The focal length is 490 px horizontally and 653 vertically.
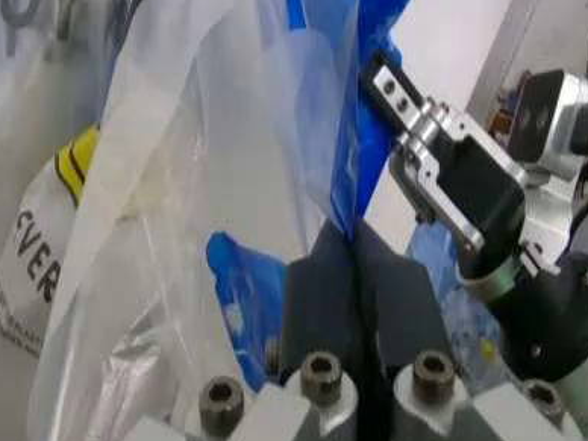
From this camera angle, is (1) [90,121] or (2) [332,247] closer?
(2) [332,247]

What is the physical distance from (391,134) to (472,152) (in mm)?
42

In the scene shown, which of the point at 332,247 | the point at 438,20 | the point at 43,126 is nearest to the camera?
the point at 332,247

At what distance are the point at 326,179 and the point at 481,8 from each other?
0.552m

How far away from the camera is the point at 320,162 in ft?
0.452

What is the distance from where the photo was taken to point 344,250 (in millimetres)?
121

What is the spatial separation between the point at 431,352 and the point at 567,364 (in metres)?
0.227

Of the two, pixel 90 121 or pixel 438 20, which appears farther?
pixel 438 20

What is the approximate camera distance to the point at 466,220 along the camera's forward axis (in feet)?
0.824

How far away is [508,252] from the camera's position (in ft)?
0.848

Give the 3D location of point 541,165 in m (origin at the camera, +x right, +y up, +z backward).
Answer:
(0.135, 0.022, -0.266)

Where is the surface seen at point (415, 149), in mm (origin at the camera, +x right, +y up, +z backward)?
(65, 28, -260)

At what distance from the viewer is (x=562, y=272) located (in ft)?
0.871

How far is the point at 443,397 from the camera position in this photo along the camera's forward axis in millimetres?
83

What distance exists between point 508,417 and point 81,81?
0.885 feet

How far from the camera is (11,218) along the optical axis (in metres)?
0.268

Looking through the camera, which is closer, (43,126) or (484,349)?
(43,126)

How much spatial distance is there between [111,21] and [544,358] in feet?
0.949

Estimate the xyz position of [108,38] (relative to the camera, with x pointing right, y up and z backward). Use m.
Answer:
(-0.108, 0.079, -0.292)

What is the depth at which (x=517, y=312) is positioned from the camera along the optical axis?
10.70 inches

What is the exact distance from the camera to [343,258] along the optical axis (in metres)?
0.118

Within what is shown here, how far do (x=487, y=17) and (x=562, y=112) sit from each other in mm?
401

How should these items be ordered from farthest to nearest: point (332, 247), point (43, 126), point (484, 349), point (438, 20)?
point (484, 349) → point (438, 20) → point (43, 126) → point (332, 247)
